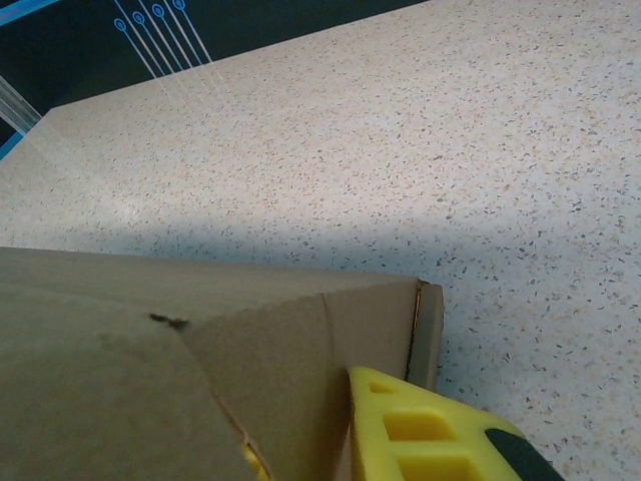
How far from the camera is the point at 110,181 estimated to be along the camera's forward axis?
46.3cm

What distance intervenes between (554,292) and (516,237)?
0.041 metres

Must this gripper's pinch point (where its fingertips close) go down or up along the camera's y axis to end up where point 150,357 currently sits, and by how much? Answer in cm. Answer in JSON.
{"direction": "up", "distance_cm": 2.2}

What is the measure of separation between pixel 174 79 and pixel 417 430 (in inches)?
25.32

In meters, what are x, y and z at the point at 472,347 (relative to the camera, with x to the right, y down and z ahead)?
(0.079, 0.054, 0.205)

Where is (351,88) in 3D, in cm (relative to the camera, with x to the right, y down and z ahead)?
(3.0, -16.1, 40.3)

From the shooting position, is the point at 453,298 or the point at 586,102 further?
the point at 586,102

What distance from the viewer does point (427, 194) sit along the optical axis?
28.0 centimetres

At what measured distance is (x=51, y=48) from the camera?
24.63 inches

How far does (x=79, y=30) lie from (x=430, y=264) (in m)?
0.650

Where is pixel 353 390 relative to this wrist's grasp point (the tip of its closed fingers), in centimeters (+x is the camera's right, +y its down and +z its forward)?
(0.5, -0.5, -1.4)

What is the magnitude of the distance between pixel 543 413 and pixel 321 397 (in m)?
0.144

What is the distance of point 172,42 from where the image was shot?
22.65 inches

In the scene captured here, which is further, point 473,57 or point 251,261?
point 473,57

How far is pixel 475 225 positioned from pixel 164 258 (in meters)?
0.251

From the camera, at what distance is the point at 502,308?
21.2cm

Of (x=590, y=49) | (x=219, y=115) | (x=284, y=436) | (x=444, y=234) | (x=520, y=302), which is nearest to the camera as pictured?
(x=284, y=436)

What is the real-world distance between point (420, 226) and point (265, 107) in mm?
260

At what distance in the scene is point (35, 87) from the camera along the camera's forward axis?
0.699m

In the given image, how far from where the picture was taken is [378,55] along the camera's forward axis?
0.427 m

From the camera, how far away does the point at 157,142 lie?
1.587 ft

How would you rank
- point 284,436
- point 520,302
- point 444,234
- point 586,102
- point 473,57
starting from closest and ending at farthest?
1. point 284,436
2. point 520,302
3. point 444,234
4. point 586,102
5. point 473,57

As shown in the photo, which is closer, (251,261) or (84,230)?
(251,261)

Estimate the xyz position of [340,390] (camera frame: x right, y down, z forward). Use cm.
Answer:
(0.4, 3.5, 9.3)

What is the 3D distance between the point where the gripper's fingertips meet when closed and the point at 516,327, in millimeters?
149

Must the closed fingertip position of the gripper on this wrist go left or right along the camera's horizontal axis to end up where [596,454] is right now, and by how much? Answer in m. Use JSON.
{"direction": "right", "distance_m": 0.113}

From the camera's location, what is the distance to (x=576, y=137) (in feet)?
0.870
